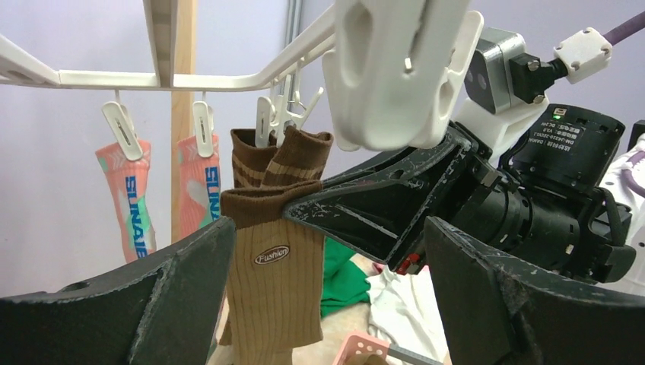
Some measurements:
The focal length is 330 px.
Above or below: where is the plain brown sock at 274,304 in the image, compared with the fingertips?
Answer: below
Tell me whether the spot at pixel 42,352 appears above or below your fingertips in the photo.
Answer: below
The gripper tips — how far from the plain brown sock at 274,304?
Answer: 5.1 inches
